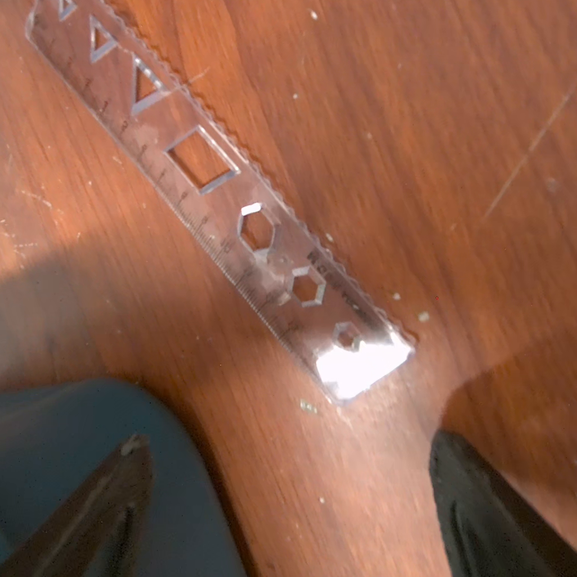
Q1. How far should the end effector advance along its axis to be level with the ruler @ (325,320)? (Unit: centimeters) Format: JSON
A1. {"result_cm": 2.5}

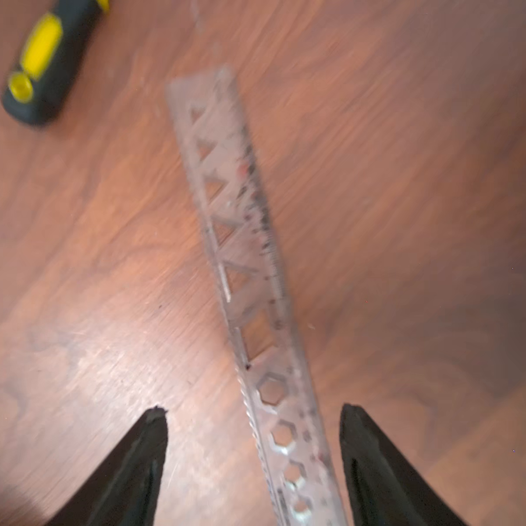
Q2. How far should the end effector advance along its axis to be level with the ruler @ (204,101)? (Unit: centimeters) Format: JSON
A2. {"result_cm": 7.9}

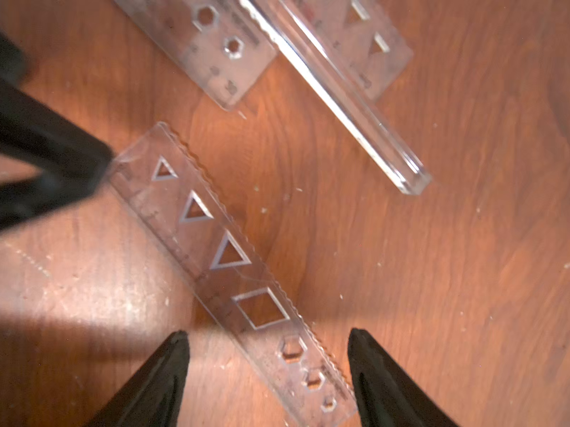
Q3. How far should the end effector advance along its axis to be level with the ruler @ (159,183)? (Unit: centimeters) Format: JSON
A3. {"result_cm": 2.5}

